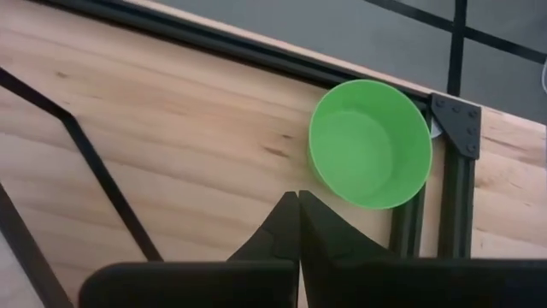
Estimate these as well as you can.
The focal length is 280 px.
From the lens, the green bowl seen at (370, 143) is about 29.1 cm away.
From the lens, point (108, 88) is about 26.5 cm away.
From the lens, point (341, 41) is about 126.8 cm away.
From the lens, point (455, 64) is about 133.3 cm away.
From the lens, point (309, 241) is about 8.0 cm away.
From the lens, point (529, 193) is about 31.2 cm away.
